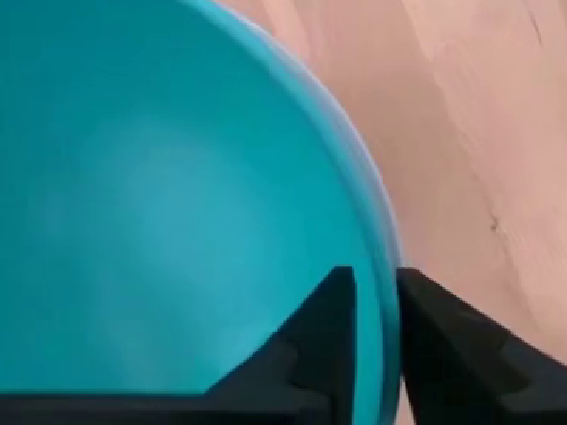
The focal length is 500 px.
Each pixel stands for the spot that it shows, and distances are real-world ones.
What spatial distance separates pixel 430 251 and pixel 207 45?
164mm

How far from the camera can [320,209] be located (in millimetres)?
139

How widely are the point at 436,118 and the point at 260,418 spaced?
0.743 ft

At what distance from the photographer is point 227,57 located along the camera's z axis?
127 millimetres

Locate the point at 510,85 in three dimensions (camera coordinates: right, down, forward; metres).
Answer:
(0.111, -0.062, 0.235)

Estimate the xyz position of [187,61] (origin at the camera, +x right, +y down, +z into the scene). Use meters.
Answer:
(-0.025, -0.040, 0.132)

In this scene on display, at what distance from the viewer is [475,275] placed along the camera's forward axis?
0.247 meters

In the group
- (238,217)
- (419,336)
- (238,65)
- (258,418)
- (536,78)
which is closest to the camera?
(258,418)

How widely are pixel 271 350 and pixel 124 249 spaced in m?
0.111

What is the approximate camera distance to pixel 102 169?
0.526 feet

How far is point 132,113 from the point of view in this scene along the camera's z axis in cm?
15.0

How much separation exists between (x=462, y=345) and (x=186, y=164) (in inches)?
4.26

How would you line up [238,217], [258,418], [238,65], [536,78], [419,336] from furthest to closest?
[536,78]
[238,217]
[238,65]
[419,336]
[258,418]

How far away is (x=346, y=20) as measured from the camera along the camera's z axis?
23.5 cm

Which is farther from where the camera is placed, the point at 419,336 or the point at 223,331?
the point at 223,331

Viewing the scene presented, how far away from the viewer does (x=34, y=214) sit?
16.4 centimetres

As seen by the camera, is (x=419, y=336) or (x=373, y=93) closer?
(x=419, y=336)

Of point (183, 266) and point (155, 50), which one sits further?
point (183, 266)

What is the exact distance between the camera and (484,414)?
59mm

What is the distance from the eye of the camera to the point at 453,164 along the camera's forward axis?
0.791ft

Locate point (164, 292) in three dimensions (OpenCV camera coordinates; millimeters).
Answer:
(-39, 27, 168)

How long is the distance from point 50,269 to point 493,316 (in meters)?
0.205

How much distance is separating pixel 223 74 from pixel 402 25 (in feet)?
0.446
